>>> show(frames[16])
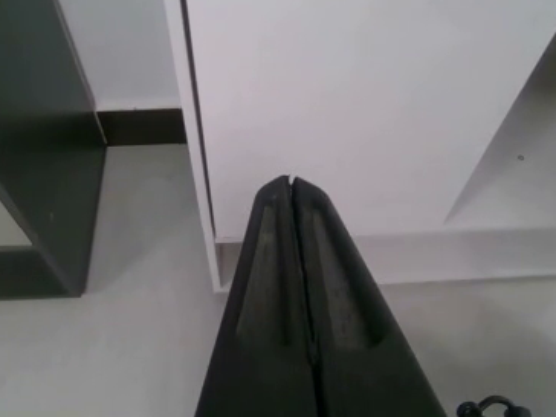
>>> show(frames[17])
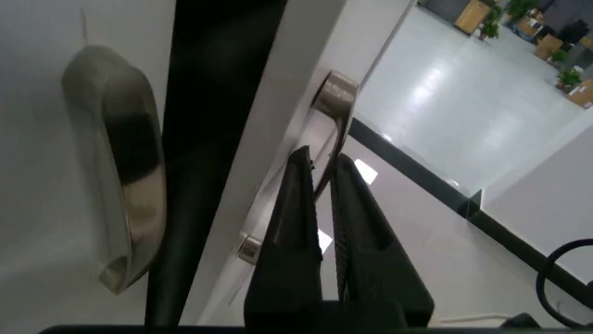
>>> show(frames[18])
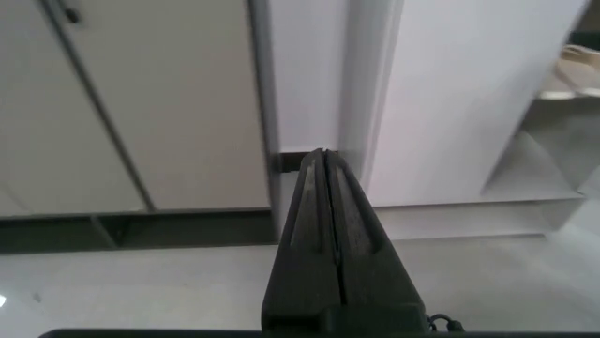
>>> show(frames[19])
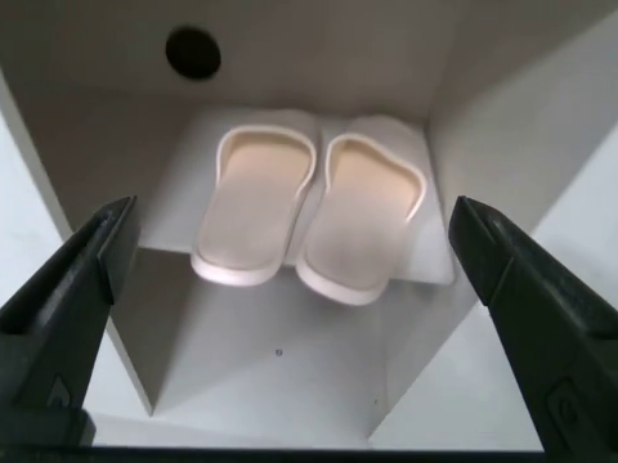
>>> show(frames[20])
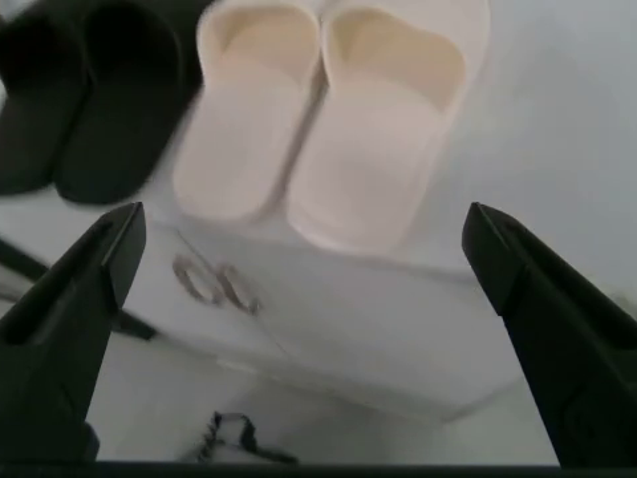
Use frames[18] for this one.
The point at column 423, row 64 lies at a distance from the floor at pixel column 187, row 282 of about 52 centimeters.
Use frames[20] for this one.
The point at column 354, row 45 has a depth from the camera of 34 centimeters.
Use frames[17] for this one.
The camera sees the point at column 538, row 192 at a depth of 106 centimeters.
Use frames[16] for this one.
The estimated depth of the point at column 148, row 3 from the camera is 49 centimeters.
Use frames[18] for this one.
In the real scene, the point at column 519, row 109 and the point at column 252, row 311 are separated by 51 centimeters, point to point.
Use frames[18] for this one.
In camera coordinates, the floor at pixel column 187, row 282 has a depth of 56 centimeters.
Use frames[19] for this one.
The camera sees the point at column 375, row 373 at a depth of 46 centimeters.
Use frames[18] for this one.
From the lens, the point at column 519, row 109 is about 41 centimeters away.
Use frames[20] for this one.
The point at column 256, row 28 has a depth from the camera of 35 centimeters.
